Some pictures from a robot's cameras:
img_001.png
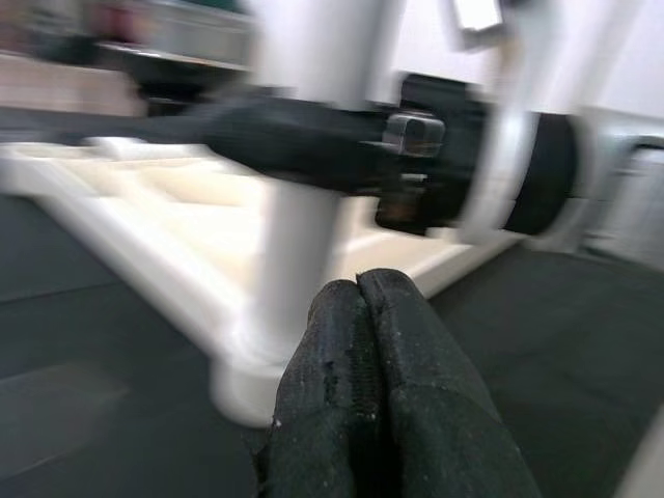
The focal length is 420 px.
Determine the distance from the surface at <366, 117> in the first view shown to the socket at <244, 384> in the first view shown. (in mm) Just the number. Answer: 131
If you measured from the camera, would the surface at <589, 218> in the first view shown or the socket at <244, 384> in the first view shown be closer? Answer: surface at <589, 218> in the first view shown
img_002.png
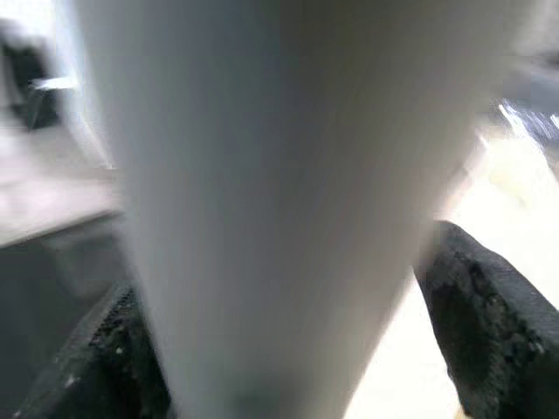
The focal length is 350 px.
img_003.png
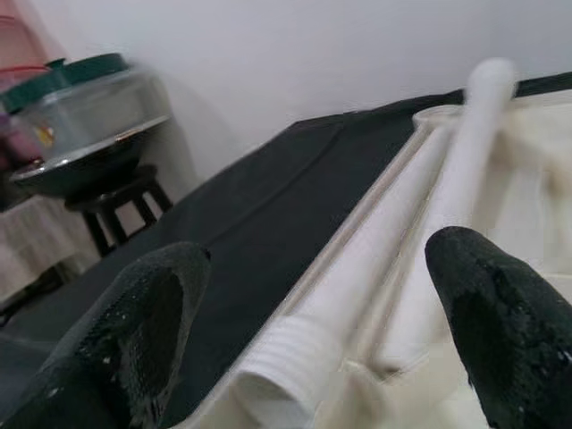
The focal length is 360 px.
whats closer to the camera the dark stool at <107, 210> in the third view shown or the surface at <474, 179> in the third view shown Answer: surface at <474, 179> in the third view shown
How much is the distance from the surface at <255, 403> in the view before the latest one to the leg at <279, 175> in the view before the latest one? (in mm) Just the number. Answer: 42
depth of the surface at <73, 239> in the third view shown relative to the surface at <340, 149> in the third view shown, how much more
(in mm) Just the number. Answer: 527
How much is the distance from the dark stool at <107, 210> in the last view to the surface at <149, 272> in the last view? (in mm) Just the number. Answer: 930
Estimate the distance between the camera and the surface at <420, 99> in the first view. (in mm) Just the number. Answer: 140
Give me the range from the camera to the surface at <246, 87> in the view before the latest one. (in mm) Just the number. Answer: 43
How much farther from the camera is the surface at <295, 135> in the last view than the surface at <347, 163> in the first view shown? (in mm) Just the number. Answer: 561
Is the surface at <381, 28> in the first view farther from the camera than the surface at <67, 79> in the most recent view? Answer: no
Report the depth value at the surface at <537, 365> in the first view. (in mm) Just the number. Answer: 315
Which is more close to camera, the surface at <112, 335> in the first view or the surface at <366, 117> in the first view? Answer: surface at <366, 117> in the first view
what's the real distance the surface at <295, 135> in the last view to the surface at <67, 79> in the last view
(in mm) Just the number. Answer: 529
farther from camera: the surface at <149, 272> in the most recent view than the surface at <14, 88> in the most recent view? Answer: no
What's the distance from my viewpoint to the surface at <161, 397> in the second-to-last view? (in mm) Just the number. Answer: 69
